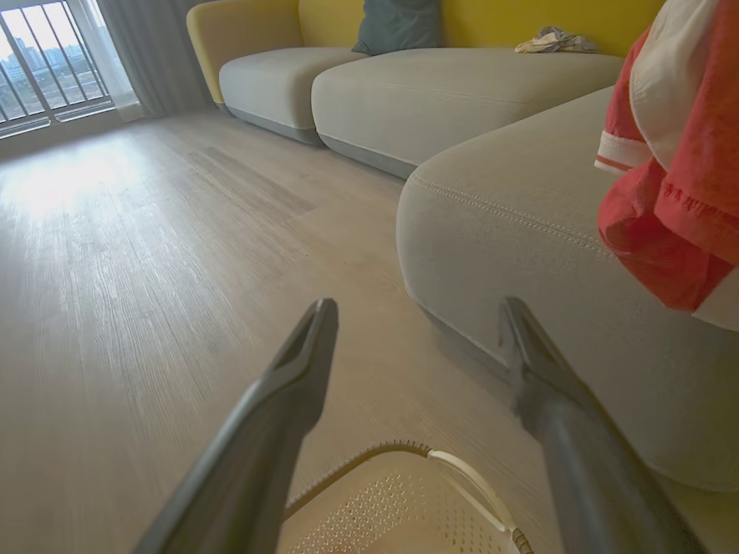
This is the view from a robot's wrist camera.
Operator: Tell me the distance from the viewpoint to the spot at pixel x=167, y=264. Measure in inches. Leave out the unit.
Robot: 49.2
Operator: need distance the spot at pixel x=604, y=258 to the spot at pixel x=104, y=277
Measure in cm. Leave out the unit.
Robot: 130.1
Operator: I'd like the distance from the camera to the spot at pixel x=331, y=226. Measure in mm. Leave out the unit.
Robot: 1259
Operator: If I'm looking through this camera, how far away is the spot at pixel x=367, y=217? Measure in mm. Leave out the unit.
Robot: 1274
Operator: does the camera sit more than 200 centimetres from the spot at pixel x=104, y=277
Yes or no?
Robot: No
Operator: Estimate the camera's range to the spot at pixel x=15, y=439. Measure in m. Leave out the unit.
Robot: 0.807
